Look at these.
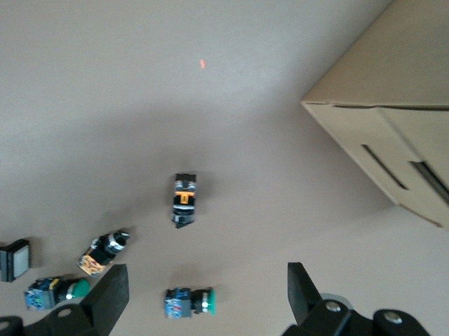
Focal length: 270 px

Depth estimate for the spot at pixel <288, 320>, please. 0.482 m.
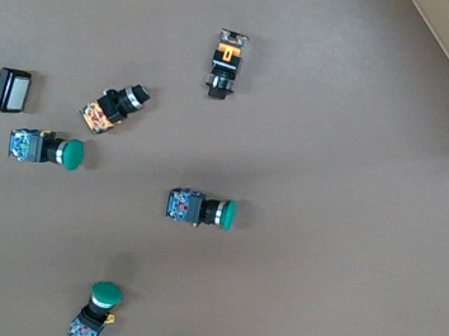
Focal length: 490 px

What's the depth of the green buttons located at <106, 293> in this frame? 0.626 m.
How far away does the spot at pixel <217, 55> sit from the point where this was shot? 0.555 m.
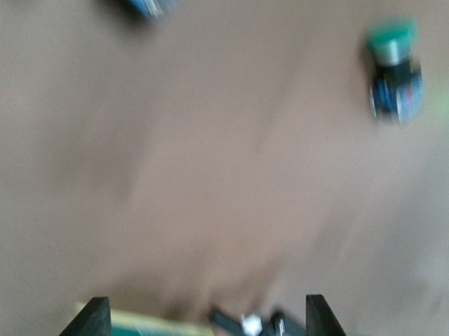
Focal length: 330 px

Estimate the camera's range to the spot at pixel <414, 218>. 0.399 m.
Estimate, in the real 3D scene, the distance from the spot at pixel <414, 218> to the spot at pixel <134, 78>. 0.366 m.
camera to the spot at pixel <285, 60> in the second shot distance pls 0.576 m.
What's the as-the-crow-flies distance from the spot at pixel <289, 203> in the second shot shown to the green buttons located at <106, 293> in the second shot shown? 0.254 m.
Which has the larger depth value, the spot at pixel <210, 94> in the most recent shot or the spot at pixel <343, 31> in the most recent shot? The spot at pixel <343, 31> in the most recent shot.
